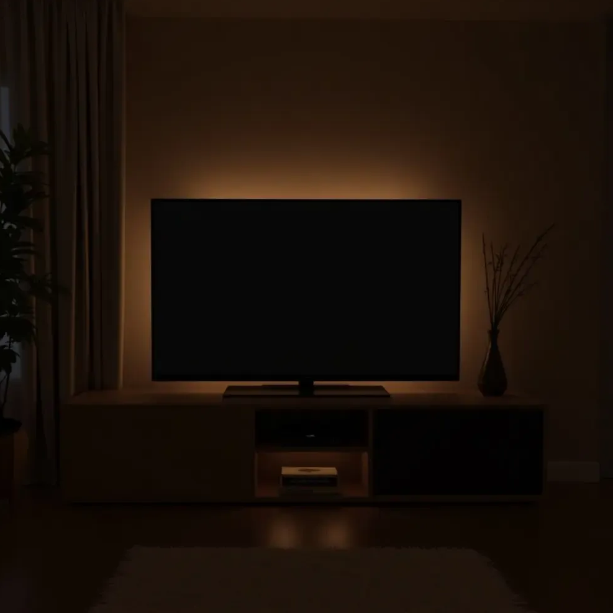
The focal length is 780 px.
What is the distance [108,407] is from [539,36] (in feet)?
9.93

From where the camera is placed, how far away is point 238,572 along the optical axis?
2.83 m

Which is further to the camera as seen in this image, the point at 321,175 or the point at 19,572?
the point at 321,175

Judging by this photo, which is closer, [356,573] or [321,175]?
[356,573]

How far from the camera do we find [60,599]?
2.62 meters

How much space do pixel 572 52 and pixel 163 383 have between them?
2899 millimetres

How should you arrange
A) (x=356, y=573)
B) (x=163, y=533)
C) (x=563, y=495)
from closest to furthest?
(x=356, y=573)
(x=163, y=533)
(x=563, y=495)

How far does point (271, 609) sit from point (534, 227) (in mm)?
2675

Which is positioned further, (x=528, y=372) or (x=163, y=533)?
(x=528, y=372)

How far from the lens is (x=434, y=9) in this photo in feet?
13.5

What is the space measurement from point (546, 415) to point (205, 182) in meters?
2.16

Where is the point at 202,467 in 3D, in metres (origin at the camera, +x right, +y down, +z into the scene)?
(-0.50, 0.78, 3.77)

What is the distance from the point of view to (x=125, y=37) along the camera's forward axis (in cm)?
419

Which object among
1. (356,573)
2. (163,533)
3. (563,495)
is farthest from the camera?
(563,495)

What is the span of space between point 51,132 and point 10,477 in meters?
1.79

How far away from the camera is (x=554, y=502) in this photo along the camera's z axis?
153 inches

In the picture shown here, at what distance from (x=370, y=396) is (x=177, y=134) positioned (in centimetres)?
177

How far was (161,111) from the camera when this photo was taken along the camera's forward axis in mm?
4298

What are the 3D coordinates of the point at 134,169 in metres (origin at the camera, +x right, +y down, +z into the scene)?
(-0.94, -0.75, 4.30)

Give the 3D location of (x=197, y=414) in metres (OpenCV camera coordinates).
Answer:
(-0.52, 0.52, 3.75)

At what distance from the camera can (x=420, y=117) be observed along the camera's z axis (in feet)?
14.1

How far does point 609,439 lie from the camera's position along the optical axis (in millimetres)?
4422

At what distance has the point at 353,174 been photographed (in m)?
4.31
